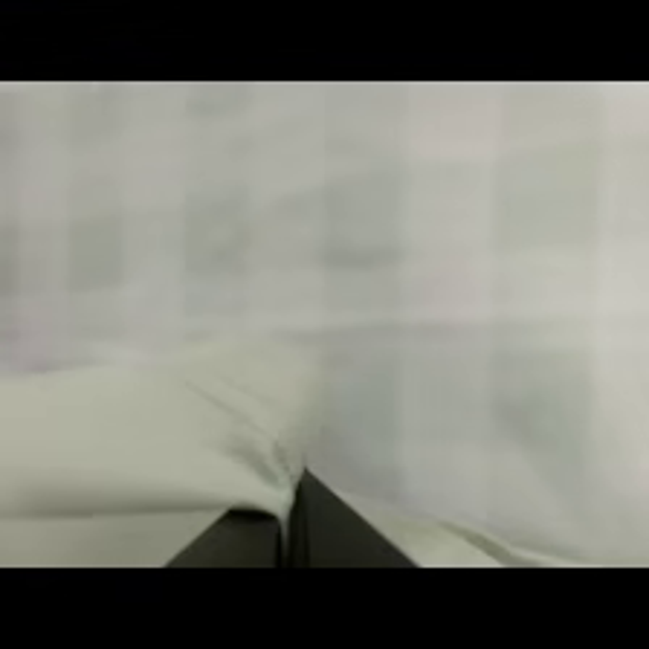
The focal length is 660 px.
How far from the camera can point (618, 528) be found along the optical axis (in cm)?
26.1

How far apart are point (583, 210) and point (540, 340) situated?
0.177 feet

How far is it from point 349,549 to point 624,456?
0.168 m

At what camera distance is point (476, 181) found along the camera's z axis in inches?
11.05

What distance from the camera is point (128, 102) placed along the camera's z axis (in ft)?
1.163

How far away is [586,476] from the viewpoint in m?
0.264

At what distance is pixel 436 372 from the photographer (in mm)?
287

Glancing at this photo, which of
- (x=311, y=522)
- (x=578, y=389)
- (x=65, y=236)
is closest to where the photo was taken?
(x=311, y=522)

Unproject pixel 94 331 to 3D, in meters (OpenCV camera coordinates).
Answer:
(-0.104, -0.016, 0.368)

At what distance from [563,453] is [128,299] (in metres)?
0.226

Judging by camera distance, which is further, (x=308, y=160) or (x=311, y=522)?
(x=308, y=160)

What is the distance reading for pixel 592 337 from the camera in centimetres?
26.1

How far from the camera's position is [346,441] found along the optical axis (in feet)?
1.008

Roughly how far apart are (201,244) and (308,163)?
6.8cm

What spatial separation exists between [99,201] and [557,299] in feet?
0.788

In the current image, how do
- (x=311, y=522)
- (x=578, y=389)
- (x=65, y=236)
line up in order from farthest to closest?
1. (x=65, y=236)
2. (x=578, y=389)
3. (x=311, y=522)

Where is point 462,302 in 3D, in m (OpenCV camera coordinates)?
(0.077, -0.025, 0.282)

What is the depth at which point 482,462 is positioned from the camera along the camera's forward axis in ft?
0.918

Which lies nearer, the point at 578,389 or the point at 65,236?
the point at 578,389

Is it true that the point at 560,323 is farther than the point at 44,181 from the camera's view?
No

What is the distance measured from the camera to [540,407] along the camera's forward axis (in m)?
0.269

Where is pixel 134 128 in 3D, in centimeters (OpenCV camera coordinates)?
(-7.8, -12.3, 35.3)

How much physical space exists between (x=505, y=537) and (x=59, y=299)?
0.865ft
